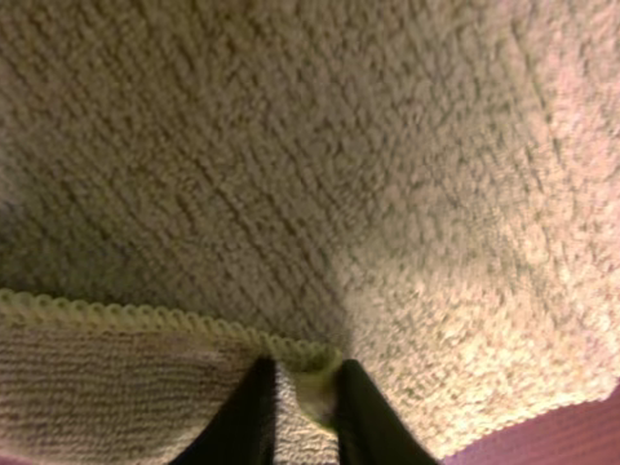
- depth at pixel x=251, y=279: 9 centimetres
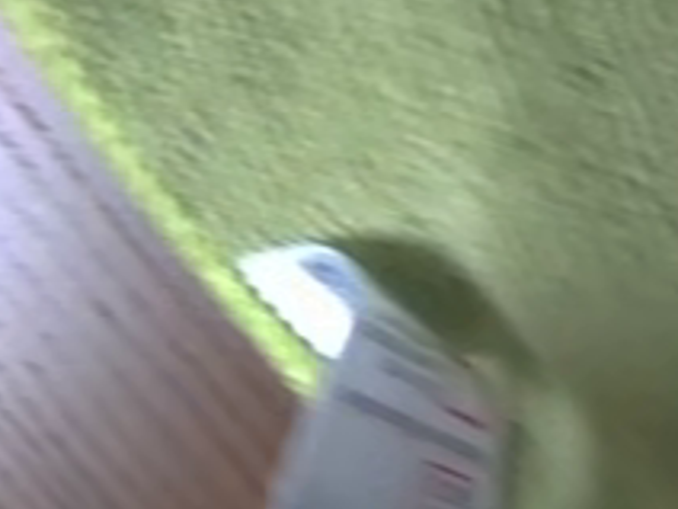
- depth at pixel x=532, y=376: 12 centimetres
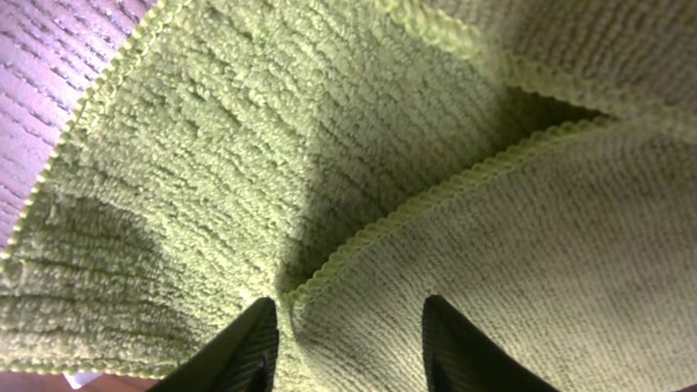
- depth at pixel x=618, y=272: 10 centimetres
